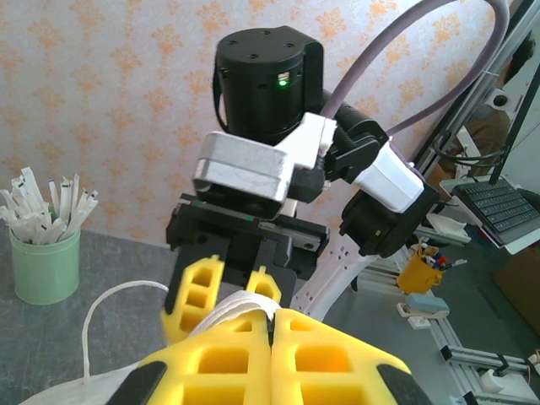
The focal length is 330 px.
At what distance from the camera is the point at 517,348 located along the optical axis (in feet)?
3.480

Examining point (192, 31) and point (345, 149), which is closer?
point (345, 149)

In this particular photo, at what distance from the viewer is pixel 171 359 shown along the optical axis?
0.064 meters

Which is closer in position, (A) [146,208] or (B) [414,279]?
(A) [146,208]

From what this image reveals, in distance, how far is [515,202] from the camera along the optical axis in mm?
579

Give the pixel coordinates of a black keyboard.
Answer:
[498, 207]

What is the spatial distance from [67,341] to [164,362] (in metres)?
0.652

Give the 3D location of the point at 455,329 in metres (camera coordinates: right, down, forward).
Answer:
(0.579, 0.386, 1.006)

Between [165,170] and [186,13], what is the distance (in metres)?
0.337

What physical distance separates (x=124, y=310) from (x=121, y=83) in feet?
1.498

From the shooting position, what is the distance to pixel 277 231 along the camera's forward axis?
0.664 ft

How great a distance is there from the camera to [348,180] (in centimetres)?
30.3

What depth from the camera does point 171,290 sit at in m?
0.174

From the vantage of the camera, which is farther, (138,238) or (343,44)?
(138,238)

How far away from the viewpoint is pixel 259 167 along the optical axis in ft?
0.485

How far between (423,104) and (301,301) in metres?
0.515

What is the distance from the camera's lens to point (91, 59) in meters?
0.638

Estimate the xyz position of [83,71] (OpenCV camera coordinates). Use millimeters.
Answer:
(-361, -261, 650)
